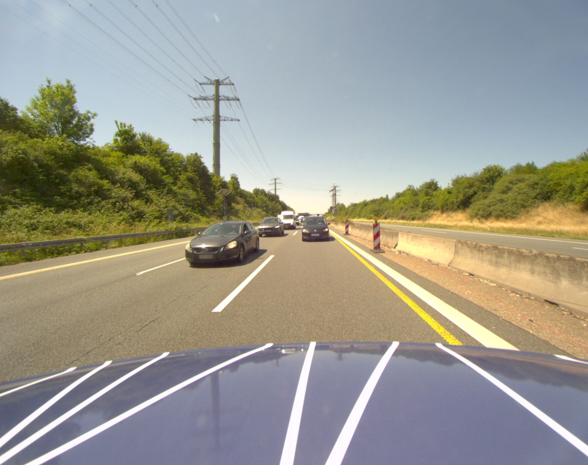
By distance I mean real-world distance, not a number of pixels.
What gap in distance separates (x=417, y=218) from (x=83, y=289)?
58.6 m

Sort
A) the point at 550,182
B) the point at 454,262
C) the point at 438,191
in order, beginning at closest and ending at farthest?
the point at 454,262 → the point at 550,182 → the point at 438,191

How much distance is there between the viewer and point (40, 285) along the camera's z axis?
750 cm

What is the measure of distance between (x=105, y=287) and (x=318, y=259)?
642 centimetres

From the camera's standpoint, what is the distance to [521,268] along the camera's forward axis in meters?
4.40

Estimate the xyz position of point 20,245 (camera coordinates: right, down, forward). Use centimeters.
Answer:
(-1211, 55, 1205)

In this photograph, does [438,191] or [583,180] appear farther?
[438,191]

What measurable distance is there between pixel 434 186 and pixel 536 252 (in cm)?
5190

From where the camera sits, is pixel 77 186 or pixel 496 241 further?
pixel 77 186

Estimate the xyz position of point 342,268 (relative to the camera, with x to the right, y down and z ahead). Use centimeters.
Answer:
(158, 114, 775)

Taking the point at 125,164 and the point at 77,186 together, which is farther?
the point at 125,164

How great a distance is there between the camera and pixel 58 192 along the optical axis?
18.9 meters

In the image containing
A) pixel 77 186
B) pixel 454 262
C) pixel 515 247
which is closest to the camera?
pixel 454 262

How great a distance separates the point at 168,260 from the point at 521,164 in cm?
4575

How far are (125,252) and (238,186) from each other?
62.1m

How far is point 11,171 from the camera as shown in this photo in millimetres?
16605

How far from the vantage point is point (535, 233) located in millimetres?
21019

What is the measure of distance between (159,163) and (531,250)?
39.8 m

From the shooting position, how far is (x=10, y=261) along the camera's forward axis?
11004 millimetres

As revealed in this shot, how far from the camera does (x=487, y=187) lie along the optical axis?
36.4 metres

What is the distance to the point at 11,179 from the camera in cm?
1650

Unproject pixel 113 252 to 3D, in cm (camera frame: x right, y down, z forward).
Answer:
(-1010, 106, 1487)

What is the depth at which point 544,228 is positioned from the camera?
20.6 metres
